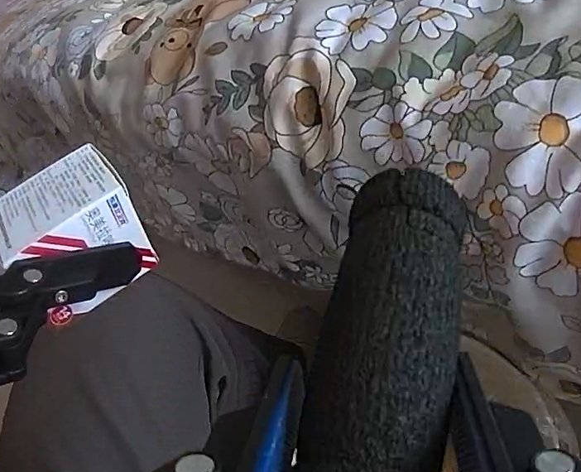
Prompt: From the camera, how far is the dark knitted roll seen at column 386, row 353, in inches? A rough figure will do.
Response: 4

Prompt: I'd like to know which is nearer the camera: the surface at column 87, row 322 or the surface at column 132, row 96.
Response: surface at column 87, row 322

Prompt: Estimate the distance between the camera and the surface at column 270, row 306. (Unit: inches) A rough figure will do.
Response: 34

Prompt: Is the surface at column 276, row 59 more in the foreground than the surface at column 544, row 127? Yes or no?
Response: no

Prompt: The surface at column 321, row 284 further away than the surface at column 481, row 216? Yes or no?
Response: yes

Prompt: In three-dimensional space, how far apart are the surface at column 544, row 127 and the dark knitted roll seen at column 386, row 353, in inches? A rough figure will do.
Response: 9

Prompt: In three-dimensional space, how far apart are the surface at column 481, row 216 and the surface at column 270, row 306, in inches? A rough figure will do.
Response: 24

